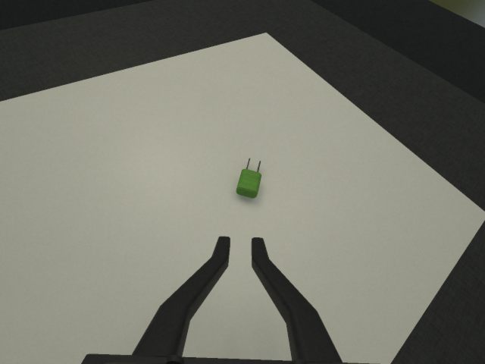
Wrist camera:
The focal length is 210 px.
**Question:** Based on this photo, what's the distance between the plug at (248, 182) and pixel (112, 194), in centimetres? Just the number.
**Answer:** 13.9

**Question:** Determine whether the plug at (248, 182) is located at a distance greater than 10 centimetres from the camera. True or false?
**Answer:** True

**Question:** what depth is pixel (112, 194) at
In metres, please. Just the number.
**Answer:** 0.208

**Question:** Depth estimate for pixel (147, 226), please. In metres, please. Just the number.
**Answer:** 0.198

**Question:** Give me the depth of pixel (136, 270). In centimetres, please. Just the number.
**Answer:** 17.9

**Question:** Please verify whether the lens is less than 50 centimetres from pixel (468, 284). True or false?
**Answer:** True

